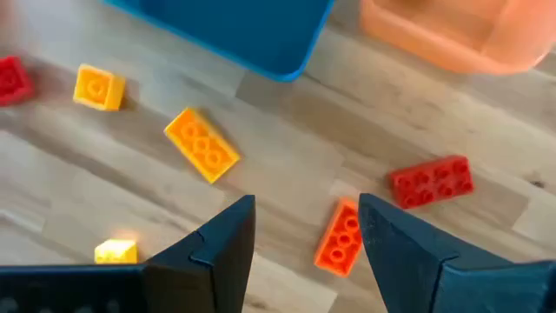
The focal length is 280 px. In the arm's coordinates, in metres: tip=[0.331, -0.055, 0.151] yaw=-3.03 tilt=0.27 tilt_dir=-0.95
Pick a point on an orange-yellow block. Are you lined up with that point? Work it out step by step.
Orange-yellow block: at (201, 144)
Where the gripper would land: (317, 156)
Offset right in the image ~ -0.103 m
Offset up in the image ~ 0.013 m
Image right, in the arm's axes = (cos(yaw), sin(yaw)) = (cos(-3.03), sin(-3.03)) = (-0.994, -0.111)
Image up, in the arm's axes = (-sin(yaw), cos(yaw)) = (0.111, -0.994)
Move = offset right * image right + offset up * image up = -0.103 * (-0.994, -0.111) + 0.013 * (0.111, -0.994) = (0.104, -0.001) m
New position = tip + move = (0.331, -0.055) + (0.104, -0.001) = (0.435, -0.056) m
Distance to move = sqrt(0.104**2 + (-0.001)**2) = 0.104 m
Lined up (within 0.02 m)? 0.104 >= 0.02, so no
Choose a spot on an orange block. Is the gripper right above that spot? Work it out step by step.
Orange block: at (341, 236)
Where the gripper would land: (317, 156)
Offset right in the image ~ 0.023 m
Offset up in the image ~ -0.070 m
Image right, in the arm's axes = (cos(yaw), sin(yaw)) = (cos(-3.03), sin(-3.03)) = (-0.994, -0.111)
Image up, in the arm's axes = (-sin(yaw), cos(yaw)) = (0.111, -0.994)
Move = offset right * image right + offset up * image up = 0.023 * (-0.994, -0.111) + (-0.070) * (0.111, -0.994) = (-0.031, 0.067) m
New position = tip + move = (0.331, -0.055) + (-0.031, 0.067) = (0.300, 0.012) m
Distance to move = sqrt((-0.031)**2 + 0.067**2) = 0.074 m
Lined up (within 0.02 m)? 0.074 >= 0.02, so no
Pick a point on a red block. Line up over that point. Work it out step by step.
Red block: at (432, 181)
Where the gripper would land: (317, 156)
Offset right in the image ~ 0.100 m
Offset up in the image ~ -0.018 m
Image right, in the arm's axes = (cos(yaw), sin(yaw)) = (cos(-3.03), sin(-3.03)) = (-0.994, -0.111)
Image up, in the arm's axes = (-sin(yaw), cos(yaw)) = (0.111, -0.994)
Move = offset right * image right + offset up * image up = 0.100 * (-0.994, -0.111) + (-0.018) * (0.111, -0.994) = (-0.101, 0.007) m
New position = tip + move = (0.331, -0.055) + (-0.101, 0.007) = (0.230, -0.048) m
Distance to move = sqrt((-0.101)**2 + 0.007**2) = 0.101 m
Lined up to begin with (within 0.02 m)? 0.101 >= 0.02, so no
